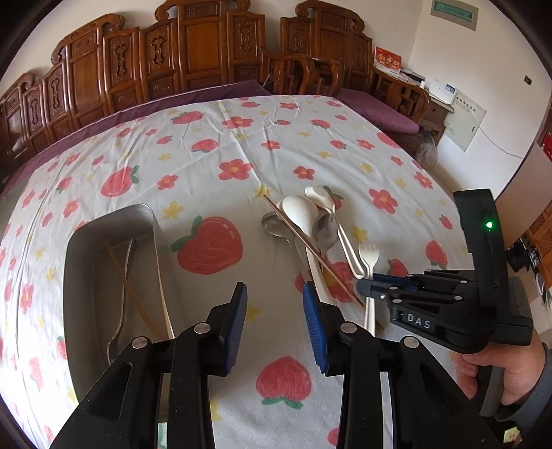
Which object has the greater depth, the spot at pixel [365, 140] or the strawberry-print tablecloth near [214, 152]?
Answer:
the spot at pixel [365, 140]
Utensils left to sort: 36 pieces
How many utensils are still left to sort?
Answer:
There are 36 pieces left to sort.
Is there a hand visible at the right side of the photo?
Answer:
Yes, a hand is visible at the right side.
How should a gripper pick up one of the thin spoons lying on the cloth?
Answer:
Grip it gently by the middle of its handle and lift it straight up.
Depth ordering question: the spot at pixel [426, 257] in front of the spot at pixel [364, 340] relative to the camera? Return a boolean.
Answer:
false
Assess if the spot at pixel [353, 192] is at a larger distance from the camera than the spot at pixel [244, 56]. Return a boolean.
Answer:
false
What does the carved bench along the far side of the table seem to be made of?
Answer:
Brown wood
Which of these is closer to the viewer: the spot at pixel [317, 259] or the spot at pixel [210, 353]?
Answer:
the spot at pixel [210, 353]
